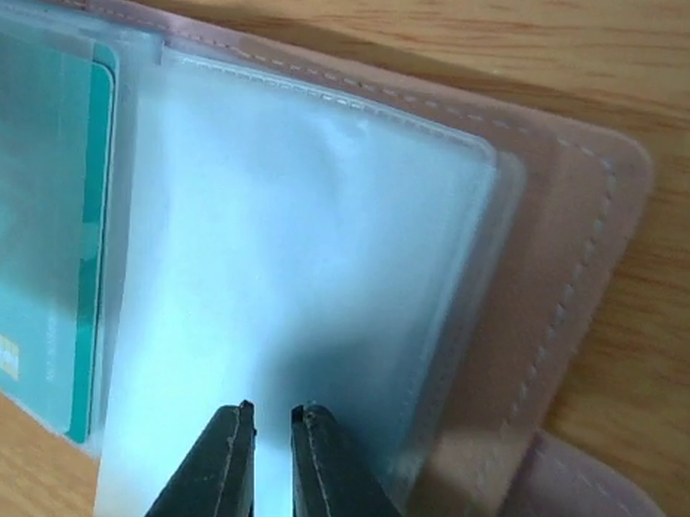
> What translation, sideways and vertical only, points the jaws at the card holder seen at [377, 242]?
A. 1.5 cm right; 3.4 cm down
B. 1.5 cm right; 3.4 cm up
B.
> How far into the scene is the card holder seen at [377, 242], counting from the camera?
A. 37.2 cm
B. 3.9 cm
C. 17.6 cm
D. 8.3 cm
D.
